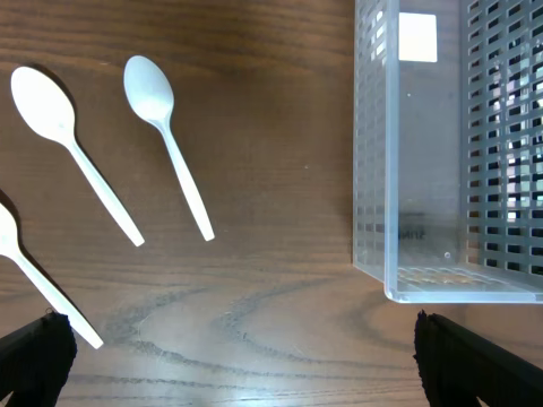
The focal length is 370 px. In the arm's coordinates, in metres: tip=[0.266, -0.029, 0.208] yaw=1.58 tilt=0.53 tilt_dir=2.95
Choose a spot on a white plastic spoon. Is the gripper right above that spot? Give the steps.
White plastic spoon: pixel (148, 89)
Going straight down, the gripper lands at: (208, 258)
Error right in the image ≈ -0.053 m
Error up in the image ≈ 0.140 m
Image right, in the arm's axes = (cos(yaw), sin(yaw)) = (cos(1.58), sin(1.58)) = (-0.009, 1.000)
Image up, in the arm's axes = (-sin(yaw), cos(yaw)) = (-1.000, -0.009)
Move = error right · image right + error up · image up = -0.053 · (-0.009, 1.000) + 0.140 · (-1.000, -0.009) = (-0.140, -0.054) m
Target = tip + move = (0.266, -0.029) + (-0.140, -0.054) = (0.126, -0.083) m
Length of the move = √((-0.140)² + (-0.054)²) = 0.150 m
Lined up (within 0.02 m)? 0.150 ≥ 0.02, so no
